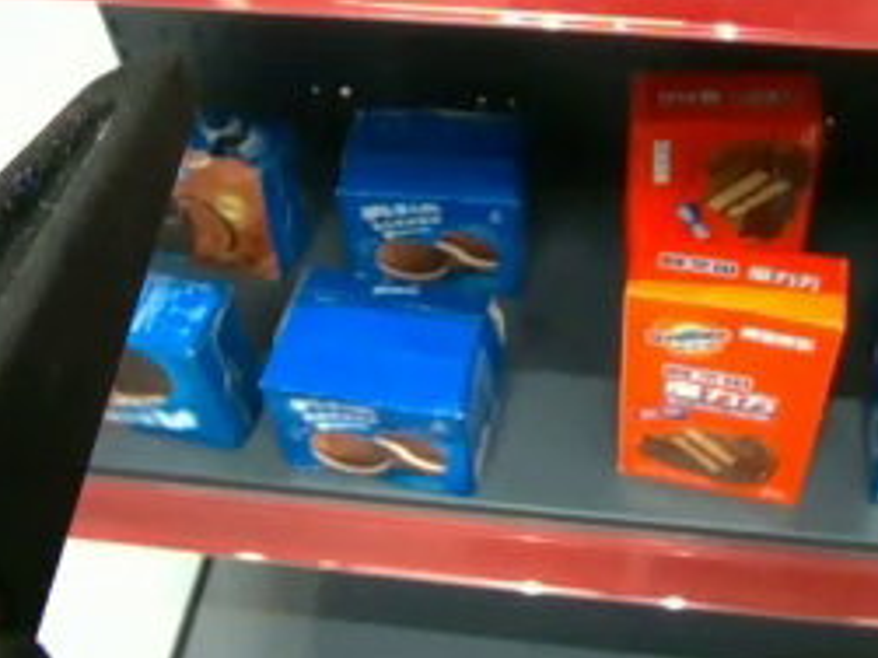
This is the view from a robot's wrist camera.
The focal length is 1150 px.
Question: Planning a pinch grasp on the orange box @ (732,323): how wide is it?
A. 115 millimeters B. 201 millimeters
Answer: A

